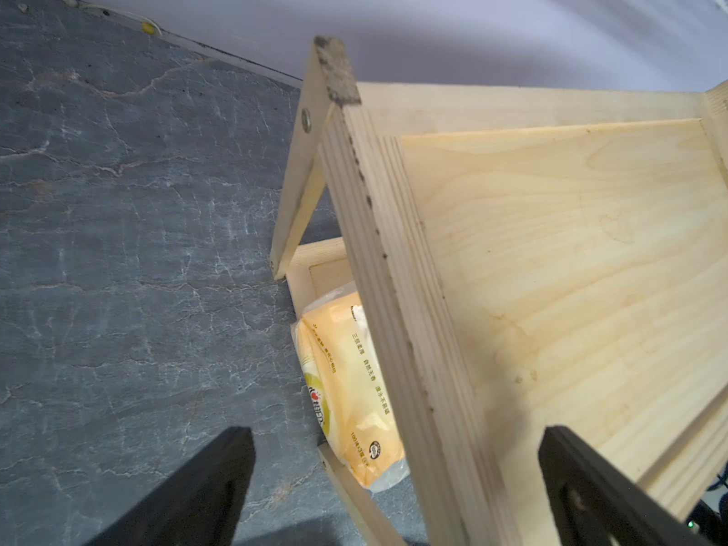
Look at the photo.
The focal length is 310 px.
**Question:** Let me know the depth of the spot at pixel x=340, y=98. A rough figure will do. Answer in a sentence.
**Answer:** It's about 9 cm away.

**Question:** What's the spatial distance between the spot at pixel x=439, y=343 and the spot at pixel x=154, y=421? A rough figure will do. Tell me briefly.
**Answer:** About 25 cm, straight-line.

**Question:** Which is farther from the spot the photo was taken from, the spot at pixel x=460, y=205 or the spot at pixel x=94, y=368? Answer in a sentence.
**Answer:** It would be the spot at pixel x=94, y=368.

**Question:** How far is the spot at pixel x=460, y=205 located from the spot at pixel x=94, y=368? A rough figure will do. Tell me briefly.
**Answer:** Looks like 28 cm.

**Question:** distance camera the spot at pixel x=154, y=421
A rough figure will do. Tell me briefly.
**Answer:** Roughly 25 cm.

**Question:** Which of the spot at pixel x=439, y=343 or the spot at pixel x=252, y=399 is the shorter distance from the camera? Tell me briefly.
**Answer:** Going with the spot at pixel x=439, y=343.

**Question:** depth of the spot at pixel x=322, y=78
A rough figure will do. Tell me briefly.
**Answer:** Roughly 9 cm from the viewpoint.

